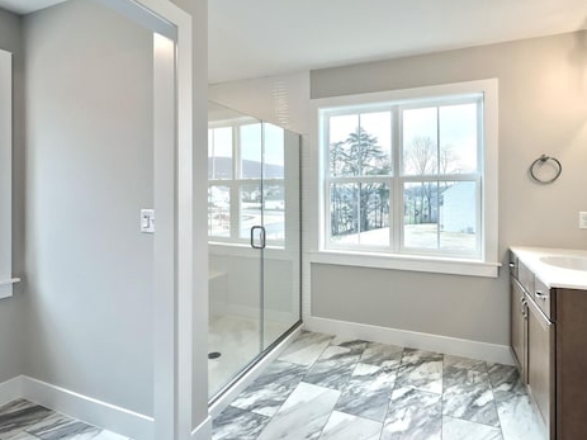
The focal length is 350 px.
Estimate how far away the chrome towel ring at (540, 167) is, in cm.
250.8
